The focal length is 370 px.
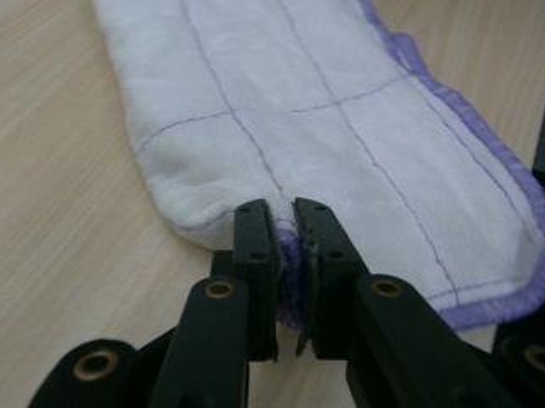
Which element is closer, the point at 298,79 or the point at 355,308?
the point at 355,308

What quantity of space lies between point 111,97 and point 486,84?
0.549ft

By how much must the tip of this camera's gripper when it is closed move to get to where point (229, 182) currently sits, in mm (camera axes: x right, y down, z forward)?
(-16, -14, 0)

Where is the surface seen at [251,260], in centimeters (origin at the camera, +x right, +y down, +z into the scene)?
(-0.4, 1.2, 7.5)

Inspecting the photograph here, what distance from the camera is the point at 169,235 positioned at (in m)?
0.123

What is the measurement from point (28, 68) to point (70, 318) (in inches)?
4.58

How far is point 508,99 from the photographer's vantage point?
0.170m

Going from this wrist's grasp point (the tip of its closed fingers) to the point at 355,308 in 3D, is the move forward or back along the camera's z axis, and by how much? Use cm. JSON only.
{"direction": "back", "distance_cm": 4.5}

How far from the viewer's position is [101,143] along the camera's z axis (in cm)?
14.3

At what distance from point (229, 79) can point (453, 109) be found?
0.094m

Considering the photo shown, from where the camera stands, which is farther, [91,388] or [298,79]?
[298,79]

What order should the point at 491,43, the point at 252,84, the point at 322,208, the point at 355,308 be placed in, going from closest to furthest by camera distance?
the point at 355,308, the point at 322,208, the point at 252,84, the point at 491,43

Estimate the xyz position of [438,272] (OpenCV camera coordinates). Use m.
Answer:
(0.046, 0.019, 0.106)

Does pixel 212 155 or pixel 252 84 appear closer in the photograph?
pixel 212 155

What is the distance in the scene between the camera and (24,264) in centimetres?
11.8

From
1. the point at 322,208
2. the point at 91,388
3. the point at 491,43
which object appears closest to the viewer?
the point at 91,388

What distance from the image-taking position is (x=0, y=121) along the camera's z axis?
144mm

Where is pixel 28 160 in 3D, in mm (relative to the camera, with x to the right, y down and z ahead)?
(-94, -17, 137)

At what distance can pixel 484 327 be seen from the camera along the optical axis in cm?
10.3

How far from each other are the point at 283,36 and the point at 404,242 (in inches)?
4.59

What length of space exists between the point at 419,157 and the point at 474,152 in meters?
0.021

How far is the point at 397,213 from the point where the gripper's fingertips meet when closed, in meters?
0.037

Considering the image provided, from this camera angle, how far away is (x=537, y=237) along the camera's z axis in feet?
0.384

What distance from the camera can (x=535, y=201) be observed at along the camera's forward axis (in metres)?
0.126

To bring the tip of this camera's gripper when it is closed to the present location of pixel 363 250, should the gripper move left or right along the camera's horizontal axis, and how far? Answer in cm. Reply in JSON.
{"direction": "right", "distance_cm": 2.3}

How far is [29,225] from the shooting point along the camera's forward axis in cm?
12.5
